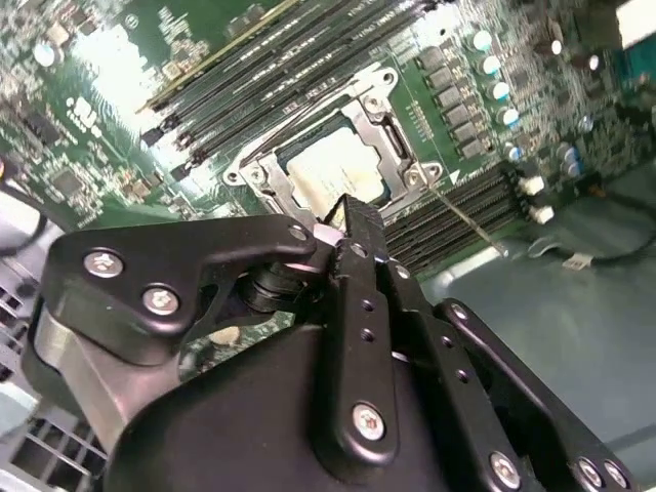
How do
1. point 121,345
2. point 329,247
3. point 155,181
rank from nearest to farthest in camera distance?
point 121,345 → point 329,247 → point 155,181

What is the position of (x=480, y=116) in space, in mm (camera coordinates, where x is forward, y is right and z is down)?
(213, 81, -67)

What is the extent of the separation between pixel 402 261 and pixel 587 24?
0.500ft

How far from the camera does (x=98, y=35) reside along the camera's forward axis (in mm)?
184

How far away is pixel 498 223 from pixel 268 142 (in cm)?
14.3

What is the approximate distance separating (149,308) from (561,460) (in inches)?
3.42

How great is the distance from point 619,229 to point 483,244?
7.0 centimetres

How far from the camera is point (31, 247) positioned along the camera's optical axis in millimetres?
244

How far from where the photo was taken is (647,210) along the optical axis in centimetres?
20.6

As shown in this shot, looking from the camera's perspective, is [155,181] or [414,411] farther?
[155,181]

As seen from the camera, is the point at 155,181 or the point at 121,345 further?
the point at 155,181

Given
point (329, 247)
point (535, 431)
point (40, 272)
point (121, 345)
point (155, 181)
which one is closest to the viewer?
point (121, 345)

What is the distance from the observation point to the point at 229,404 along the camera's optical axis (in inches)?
2.52

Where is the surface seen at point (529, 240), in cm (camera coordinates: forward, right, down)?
(24.1, 12.1, -0.2)

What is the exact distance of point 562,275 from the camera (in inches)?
8.35

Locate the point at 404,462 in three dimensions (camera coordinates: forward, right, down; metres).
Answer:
(0.068, 0.013, 0.037)

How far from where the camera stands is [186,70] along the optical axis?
0.193 m

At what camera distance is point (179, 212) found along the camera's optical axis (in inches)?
8.95

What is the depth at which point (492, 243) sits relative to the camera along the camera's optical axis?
252 millimetres

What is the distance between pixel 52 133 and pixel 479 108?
0.717ft

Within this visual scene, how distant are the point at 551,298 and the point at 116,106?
9.37 inches

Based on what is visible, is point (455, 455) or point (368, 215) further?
point (368, 215)

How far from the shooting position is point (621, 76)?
0.685 ft
